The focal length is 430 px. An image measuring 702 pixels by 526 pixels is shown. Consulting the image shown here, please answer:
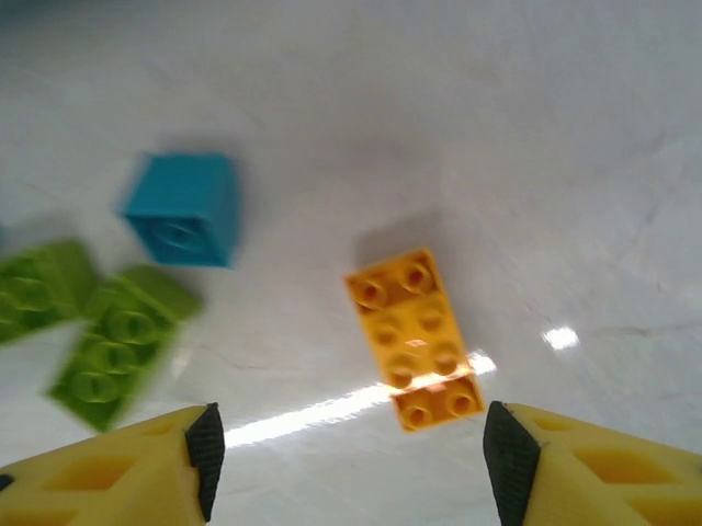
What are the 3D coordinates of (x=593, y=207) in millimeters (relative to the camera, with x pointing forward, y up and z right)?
(153, 20, 88)

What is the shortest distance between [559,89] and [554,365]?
101 millimetres

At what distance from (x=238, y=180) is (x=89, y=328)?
0.080 meters

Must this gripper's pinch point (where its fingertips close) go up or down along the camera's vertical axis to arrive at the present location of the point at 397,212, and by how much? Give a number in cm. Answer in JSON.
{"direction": "up", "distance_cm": 5.5}

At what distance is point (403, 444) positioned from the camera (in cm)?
17.9

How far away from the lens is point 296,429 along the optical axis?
0.604 ft

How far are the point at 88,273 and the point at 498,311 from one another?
164 millimetres

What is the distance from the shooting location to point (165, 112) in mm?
164

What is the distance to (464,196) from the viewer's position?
0.157m

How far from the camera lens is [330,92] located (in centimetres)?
15.6

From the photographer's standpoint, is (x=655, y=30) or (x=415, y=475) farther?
(x=415, y=475)

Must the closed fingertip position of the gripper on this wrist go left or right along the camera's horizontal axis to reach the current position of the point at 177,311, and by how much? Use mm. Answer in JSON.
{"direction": "left", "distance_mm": 64}

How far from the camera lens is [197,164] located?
15.2 cm

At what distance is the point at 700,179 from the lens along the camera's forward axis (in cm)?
14.7

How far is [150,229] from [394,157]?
91 mm

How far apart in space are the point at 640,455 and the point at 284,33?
0.158 meters

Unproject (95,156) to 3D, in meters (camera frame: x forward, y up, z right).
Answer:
(0.171, 0.043, -0.100)

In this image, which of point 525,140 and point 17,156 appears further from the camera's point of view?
point 17,156

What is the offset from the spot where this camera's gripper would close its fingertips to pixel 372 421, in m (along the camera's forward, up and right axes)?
(0.086, -0.030, 0.010)

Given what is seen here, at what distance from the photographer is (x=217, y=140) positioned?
16.4 cm

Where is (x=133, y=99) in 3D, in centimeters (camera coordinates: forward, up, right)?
(16.5, 6.4, -8.2)

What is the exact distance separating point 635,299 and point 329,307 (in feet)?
0.374

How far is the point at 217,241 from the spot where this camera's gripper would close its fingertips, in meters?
0.084

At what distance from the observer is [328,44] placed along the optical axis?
0.153 m
